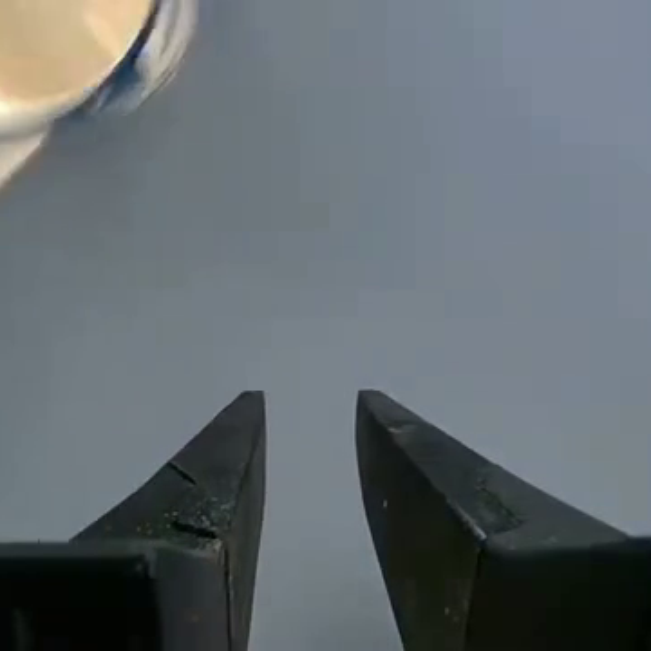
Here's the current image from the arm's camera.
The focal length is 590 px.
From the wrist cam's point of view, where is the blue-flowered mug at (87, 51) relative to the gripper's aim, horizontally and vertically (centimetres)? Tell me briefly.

About 7.8 centimetres to the left and 7.5 centimetres up.

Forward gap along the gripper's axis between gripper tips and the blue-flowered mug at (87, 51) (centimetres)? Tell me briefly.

The blue-flowered mug at (87, 51): 13.7 centimetres.

